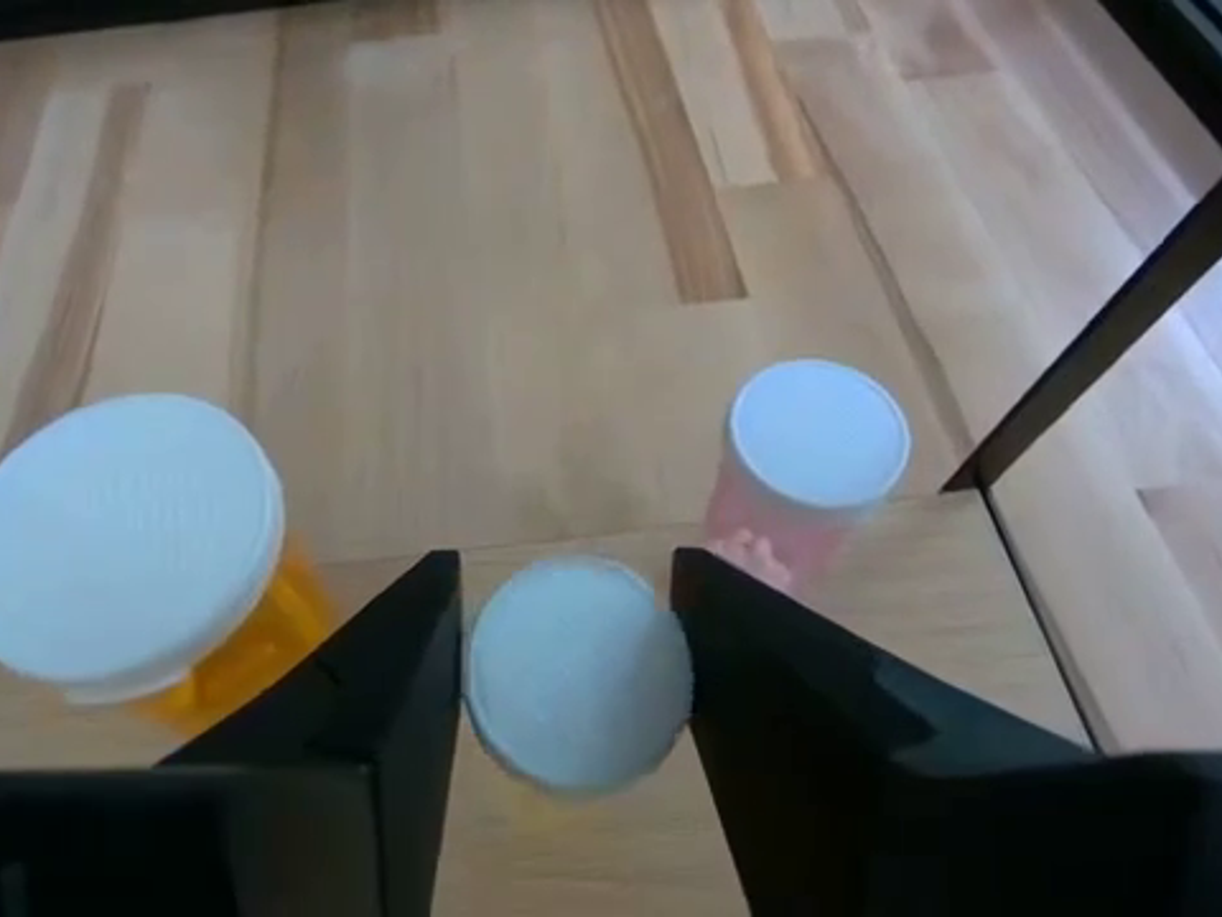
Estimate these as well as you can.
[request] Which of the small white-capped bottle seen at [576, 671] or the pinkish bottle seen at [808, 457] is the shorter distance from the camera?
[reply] the small white-capped bottle
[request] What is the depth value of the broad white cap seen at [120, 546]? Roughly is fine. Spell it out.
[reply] eleven centimetres
